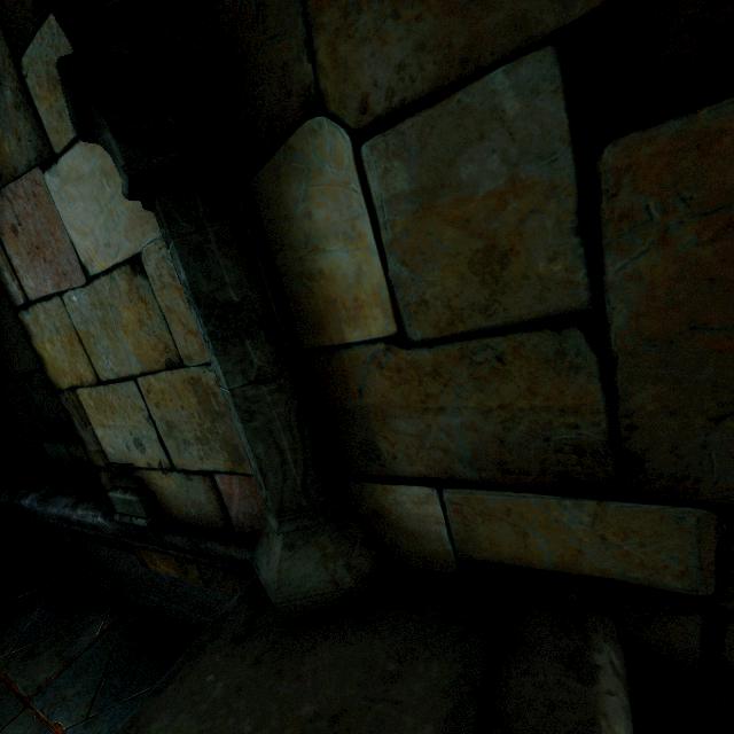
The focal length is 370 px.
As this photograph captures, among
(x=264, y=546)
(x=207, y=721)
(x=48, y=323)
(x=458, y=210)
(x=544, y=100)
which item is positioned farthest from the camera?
(x=48, y=323)

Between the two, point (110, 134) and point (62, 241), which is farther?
point (62, 241)

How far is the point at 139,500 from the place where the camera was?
60.9 inches

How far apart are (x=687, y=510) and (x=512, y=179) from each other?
2.12ft

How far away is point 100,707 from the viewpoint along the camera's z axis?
5.76ft

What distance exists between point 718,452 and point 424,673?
26.3 inches

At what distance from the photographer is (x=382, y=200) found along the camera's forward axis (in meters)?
0.70

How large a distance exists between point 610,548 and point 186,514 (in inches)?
57.5

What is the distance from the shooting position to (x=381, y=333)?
801 millimetres

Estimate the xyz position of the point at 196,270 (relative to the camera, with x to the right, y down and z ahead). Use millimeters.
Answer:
(-363, -207, 783)

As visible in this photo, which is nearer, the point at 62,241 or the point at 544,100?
the point at 544,100

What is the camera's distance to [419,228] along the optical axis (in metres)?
0.69

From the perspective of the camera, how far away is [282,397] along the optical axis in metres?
0.86

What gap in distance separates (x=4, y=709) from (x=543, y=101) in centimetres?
337

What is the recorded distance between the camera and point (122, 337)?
1.28 m

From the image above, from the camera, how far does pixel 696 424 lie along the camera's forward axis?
0.59 metres

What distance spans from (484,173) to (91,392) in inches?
65.8

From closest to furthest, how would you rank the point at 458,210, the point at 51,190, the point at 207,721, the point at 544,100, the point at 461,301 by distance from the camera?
the point at 544,100 → the point at 458,210 → the point at 461,301 → the point at 207,721 → the point at 51,190

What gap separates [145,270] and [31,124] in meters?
0.57

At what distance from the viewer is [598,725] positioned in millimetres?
617

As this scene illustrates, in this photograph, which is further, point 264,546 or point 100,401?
point 100,401

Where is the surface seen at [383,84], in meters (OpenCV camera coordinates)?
(0.03, -0.49, 0.64)

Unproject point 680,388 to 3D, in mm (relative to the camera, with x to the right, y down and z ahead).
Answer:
(501, 34, 586)
